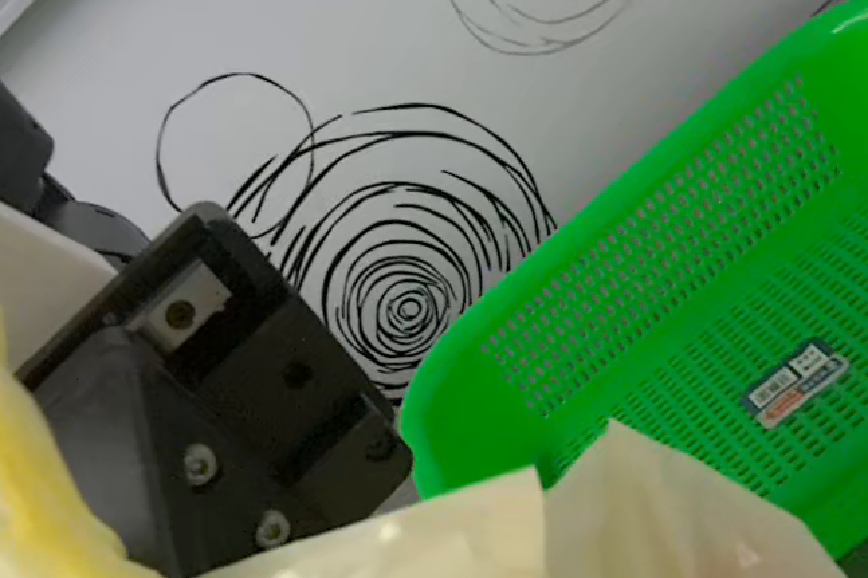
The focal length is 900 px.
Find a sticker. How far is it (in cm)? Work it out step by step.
Pixel: (817, 368)
Edges: (755, 419), (834, 352)
Size in the image = √((834 - 755)² + (419 - 352)²) = 104 px
Physical size ≈ 5.5 cm
Depth = focal length · physical size / size in the image = 900 · 5.5 / 104 = 47.6 cm
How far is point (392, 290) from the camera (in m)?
0.777
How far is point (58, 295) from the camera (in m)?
0.162
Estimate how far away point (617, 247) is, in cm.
56.0
